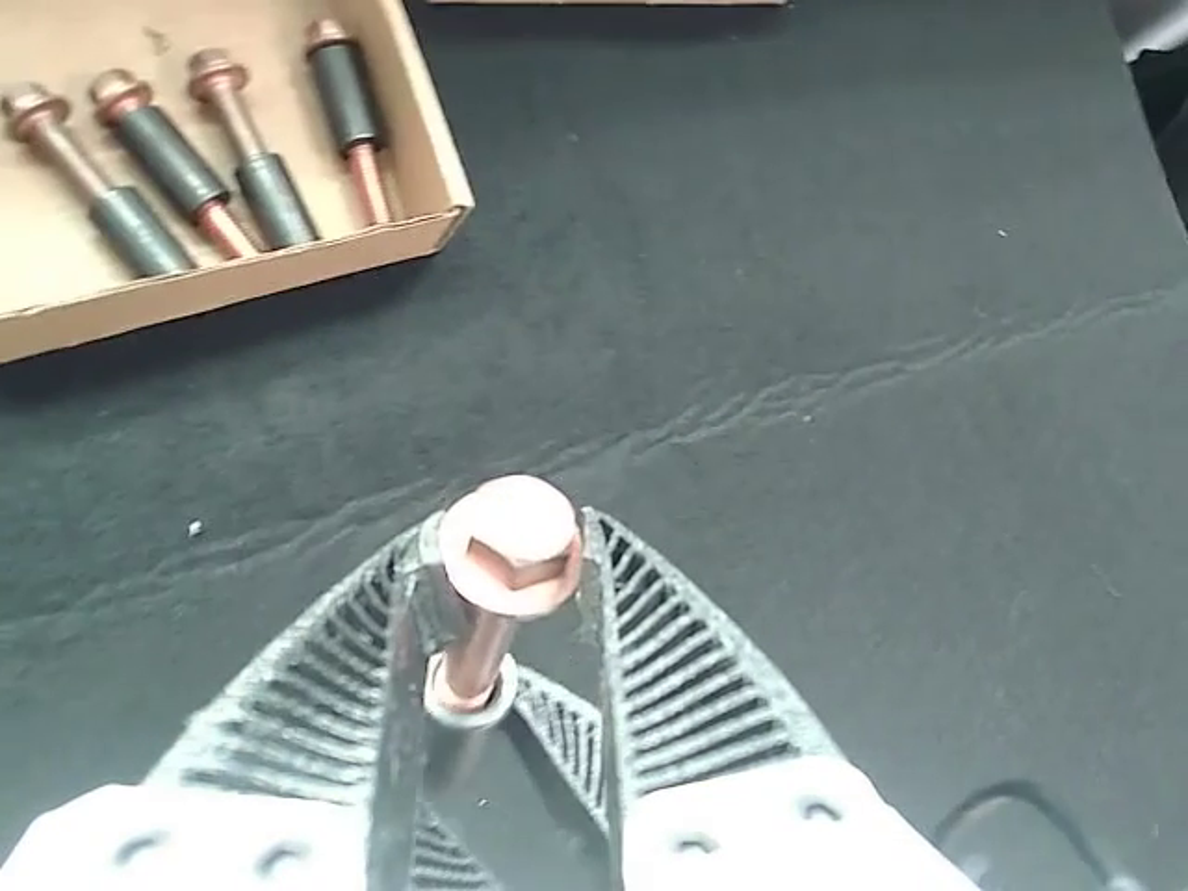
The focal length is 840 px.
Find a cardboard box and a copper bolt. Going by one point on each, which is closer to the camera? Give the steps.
Cardboard box: at (64, 310), depth ≈ 21.1 cm
Copper bolt: at (509, 539), depth ≈ 11.7 cm
Comparison: 11.7 < 21.1
Closer to the camera: copper bolt
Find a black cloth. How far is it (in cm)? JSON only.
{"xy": [810, 283], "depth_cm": 32.5}
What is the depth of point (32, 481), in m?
0.237
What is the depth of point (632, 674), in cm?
9.6
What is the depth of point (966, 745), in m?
0.324
